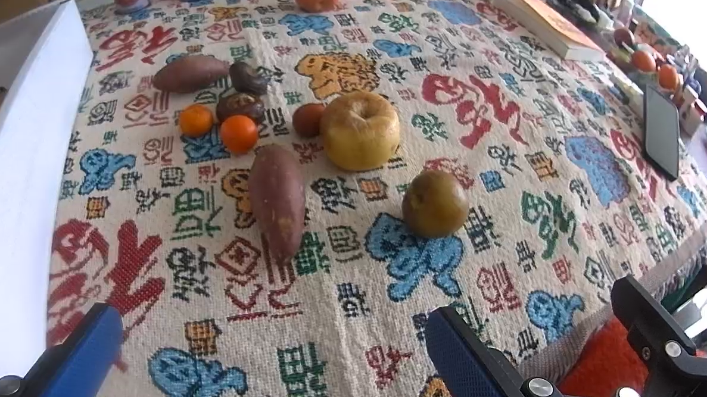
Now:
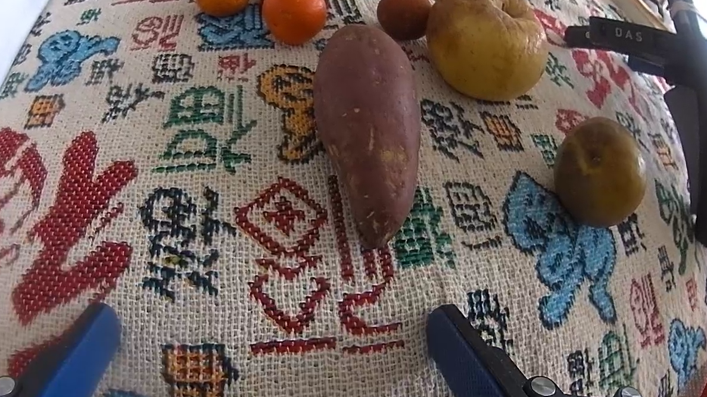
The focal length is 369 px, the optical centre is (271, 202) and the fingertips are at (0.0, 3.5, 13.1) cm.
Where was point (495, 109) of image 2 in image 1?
[370, 174]
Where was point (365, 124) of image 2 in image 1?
[269, 207]
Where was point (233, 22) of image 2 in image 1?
[205, 140]
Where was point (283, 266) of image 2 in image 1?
[240, 280]
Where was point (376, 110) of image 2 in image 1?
[274, 200]
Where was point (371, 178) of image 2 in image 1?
[275, 233]
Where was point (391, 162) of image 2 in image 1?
[284, 224]
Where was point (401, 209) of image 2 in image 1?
[292, 246]
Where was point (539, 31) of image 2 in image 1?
[388, 122]
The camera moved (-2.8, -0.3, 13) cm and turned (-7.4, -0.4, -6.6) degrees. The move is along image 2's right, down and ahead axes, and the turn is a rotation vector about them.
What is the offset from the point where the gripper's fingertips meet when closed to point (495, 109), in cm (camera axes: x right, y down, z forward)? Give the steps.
Match in image 1: (370, 174)
Lens distortion: too large to triangulate
Estimated depth ≈ 16.0 cm
Right of the camera ≈ 11.5 cm
Down from the camera ≈ -4.8 cm
Offset = (right, down, depth) − fingertips = (11.5, -4.8, 16.0) − (0.0, 3.5, 13.1) = (11.5, -8.3, 2.9) cm
Between the fingers? no
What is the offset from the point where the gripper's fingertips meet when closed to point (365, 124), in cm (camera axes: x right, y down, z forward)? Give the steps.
Match in image 1: (269, 207)
Lens distortion: small
Corrected for the turn = (269, 207) rotated by (7.4, 0.4, 6.6) degrees = (274, 159)
Shift in x = 274 − 365 = -91 px
Pixels from centre = 274 − 271 = 3 px
Depth = (focal length × move right − pixels from centre × move ahead) ÷ shift = (369 × (-2.8) − 3 × 13) ÷ (-91) = (-1033.2 − 39) ÷ (-91) = -1072.2 ÷ (-91) = 11.8 cm
Right of the camera = (x − centre x) × depth ÷ focal length = (365 − 271) × 11.8 ÷ 369 = 3.0 cm
Down from the camera = (y − centre y) × depth ÷ focal length = (124 − 202) × 11.8 ÷ 369 = -2.5 cm
Offset = (right, down, depth) − fingertips = (3.0, -2.5, 11.8) − (0.0, 3.5, 13.1) = (3.0, -6.0, -1.3) cm
Between the fingers? no
